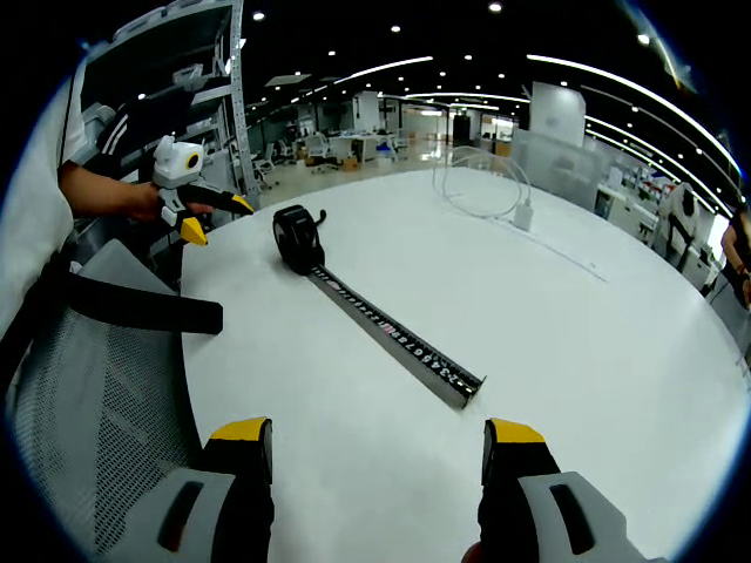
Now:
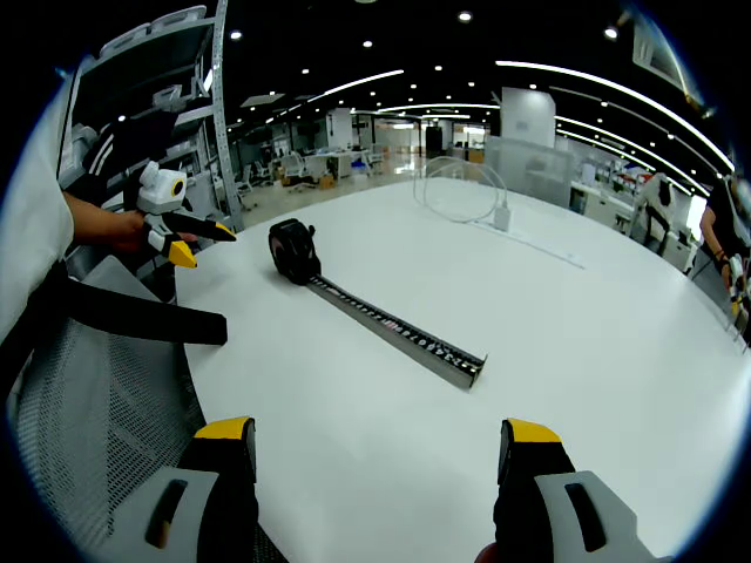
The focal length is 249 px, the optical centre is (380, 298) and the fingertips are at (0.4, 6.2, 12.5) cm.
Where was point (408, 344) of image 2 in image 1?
[404, 352]
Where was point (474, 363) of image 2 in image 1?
[471, 383]
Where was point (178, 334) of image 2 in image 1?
[174, 324]
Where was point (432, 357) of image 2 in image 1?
[427, 370]
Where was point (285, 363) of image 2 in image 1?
[276, 359]
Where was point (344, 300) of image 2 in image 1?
[343, 296]
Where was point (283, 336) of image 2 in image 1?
[277, 329]
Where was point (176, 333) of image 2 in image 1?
[172, 323]
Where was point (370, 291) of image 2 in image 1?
[372, 287]
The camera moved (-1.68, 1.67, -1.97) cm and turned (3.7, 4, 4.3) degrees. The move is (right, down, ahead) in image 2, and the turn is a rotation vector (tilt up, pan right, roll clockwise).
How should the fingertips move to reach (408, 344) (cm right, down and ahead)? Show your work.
In image 1: (404, 352)
Lens distortion: small
Corrected for the turn = (404, 352) rotated by (-3.7, -4, -4.3) degrees = (391, 367)
Parallax in y = 367 - 344 = 23 px
Pixels from centre = 367 - 298 = 69 px
Depth = (focal length × move down - pixels from centre × move ahead) / parallax = (249 × 1.67 - 69 × (-1.97)) / 23 = (415.83 - (-135.93)) / 23 = 551.76 / 23 = 24.0 cm
Right of the camera = (x - centre x) × depth / focal length = (408 - 380) × 24.0 / 249 = 2.7 cm
Down from the camera = (y - centre y) × depth / focal length = (344 - 298) × 24.0 / 249 = 4.4 cm
Offset = (right, down, depth) - fingertips = (2.7, 4.4, 24.0) - (0.4, 6.2, 12.5) = (2.3, -1.8, 11.5) cm
If I closed now, would that point be between the fingertips? no
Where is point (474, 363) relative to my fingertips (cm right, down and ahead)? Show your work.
In image 1: (471, 383)
Lens distortion: small
Corrected for the turn = (471, 383) rotated by (-3.7, -4, -4.3) degrees = (460, 393)
Parallax in y = 393 - 363 = 30 px
Pixels from centre = 393 - 298 = 95 px
Depth = (focal length × move down - pixels from centre × move ahead) / parallax = (249 × 1.67 - 95 × (-1.97)) / 30 = (415.83 - (-187.15)) / 30 = 602.98 / 30 = 20.1 cm
Right of the camera ≈ 8.3 cm
Down from the camera ≈ 5.7 cm
Offset = (right, down, depth) - fingertips = (8.3, 5.7, 20.1) - (0.4, 6.2, 12.5) = (7.9, -0.5, 7.6) cm
If I closed now, would that point be between the fingertips? no
